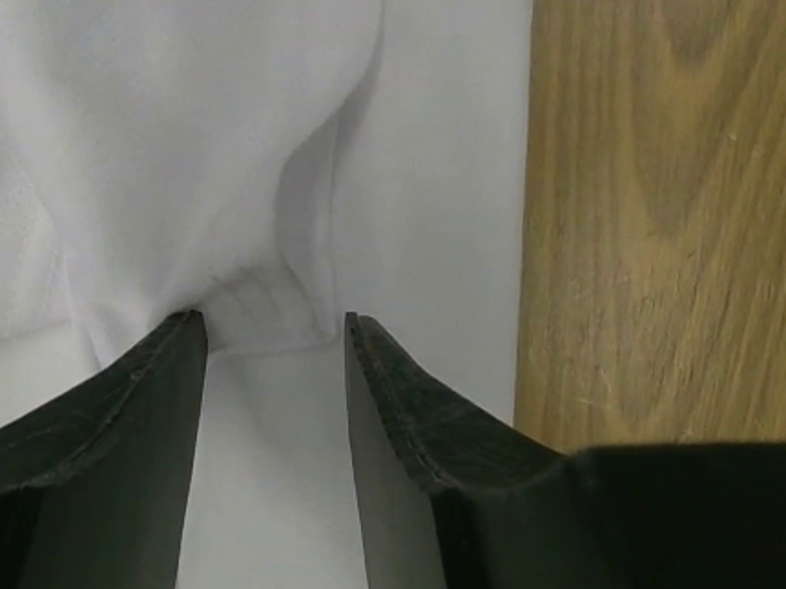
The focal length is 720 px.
- the white cloth @ (42, 51) sideways correction: 45 millimeters left
- remaining gripper advance to the white cloth @ (42, 51): 37 millimeters
